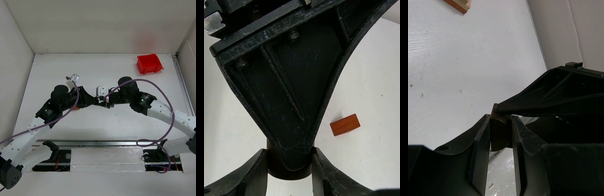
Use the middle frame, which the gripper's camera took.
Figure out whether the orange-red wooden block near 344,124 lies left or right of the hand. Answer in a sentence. The lateral correction needed for the orange-red wooden block near 344,124 is to the right.
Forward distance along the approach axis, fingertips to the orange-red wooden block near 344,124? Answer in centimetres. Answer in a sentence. Along the gripper's pointing direction, the orange-red wooden block near 344,124 lies ahead of the fingertips by 19.4 centimetres.
